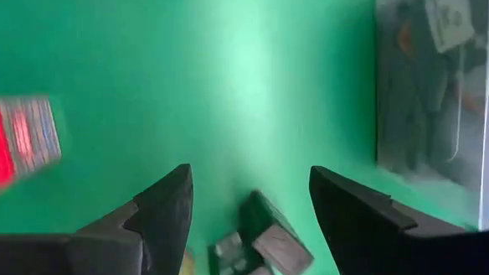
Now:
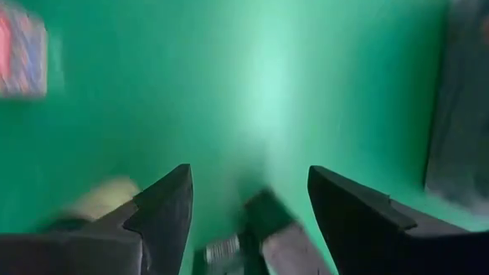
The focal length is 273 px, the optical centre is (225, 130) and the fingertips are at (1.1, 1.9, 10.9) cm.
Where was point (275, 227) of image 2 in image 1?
[267, 224]
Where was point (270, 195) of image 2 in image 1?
[259, 194]
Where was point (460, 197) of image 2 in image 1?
[399, 171]
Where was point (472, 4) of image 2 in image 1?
[391, 15]
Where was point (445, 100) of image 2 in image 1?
[383, 90]
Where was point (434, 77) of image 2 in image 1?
[373, 70]
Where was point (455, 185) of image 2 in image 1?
[396, 161]
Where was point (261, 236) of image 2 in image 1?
[256, 232]
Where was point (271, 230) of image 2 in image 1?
[264, 226]
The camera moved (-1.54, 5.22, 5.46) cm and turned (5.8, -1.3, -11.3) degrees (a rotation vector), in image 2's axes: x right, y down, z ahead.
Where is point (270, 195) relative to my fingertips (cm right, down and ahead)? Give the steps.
Match in image 1: (259, 194)
Lens distortion: small
Without the rotation = (259, 194) rotated by (-5.8, 1.3, 11.3) degrees = (250, 230)
Parallax in y = 230 − 195 = 35 px
Pixels from centre = 230 − 130 = 100 px
Depth = (focal length × move down − pixels from centre × move ahead) / parallax = (273 × 5.22 − 100 × 5.46) / 35 = (1425.06 − 546) / 35 = 879.06 / 35 = 25.1 cm
Right of the camera = (x − centre x) × depth / focal length = (270 − 225) × 25.1 / 273 = 4.1 cm
Down from the camera = (y − centre y) × depth / focal length = (195 − 130) × 25.1 / 273 = 6.0 cm
From the fingertips = (right, down, depth) − fingertips = (4.1, 6.0, 25.1) − (1.1, 1.9, 10.9) = (3.0, 4.1, 14.2) cm
Between the fingers? no
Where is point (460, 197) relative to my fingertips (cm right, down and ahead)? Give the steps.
Match in image 1: (399, 171)
Lens distortion: small
Without the rotation = (399, 171) rotated by (-5.8, 1.3, 11.3) degrees = (398, 236)
Parallax in x = 398 − 460 = -62 px
Pixels from centre = 398 − 225 = 173 px
Depth = (focal length × move right − pixels from centre × move ahead) / parallax = (273 × (-1.54) − 173 × 5.46) / (-62) = (-420.42 − 944.58) / (-62) = -1365 / (-62) = 22.0 cm
Right of the camera ≈ 19.2 cm
Down from the camera ≈ 5.5 cm
From the fingertips = (right, down, depth) − fingertips = (19.2, 5.5, 22.0) − (1.1, 1.9, 10.9) = (18.1, 3.6, 11.1) cm
Between the fingers? no
